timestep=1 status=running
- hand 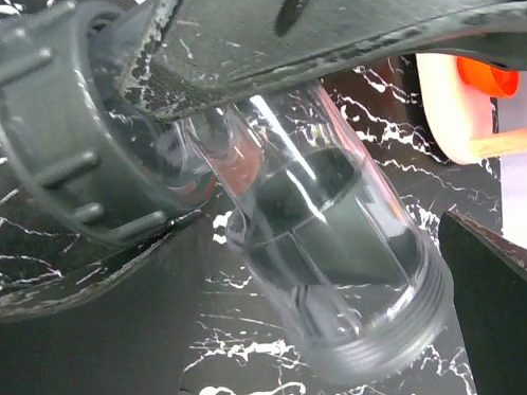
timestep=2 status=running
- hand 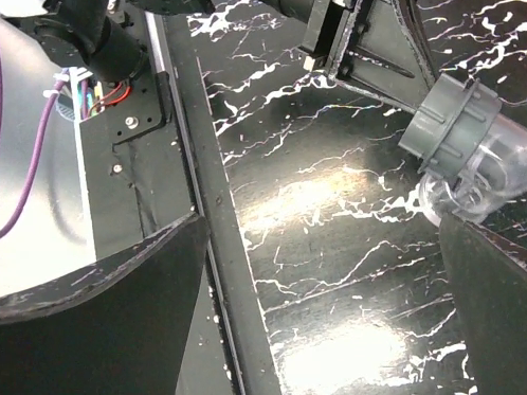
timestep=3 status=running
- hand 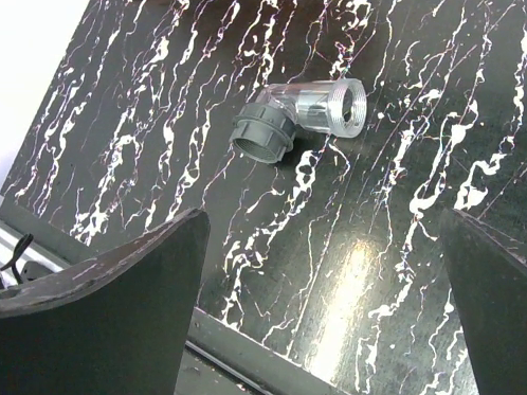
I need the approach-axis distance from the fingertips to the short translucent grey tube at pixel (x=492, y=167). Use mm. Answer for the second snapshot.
Close to 72 millimetres.
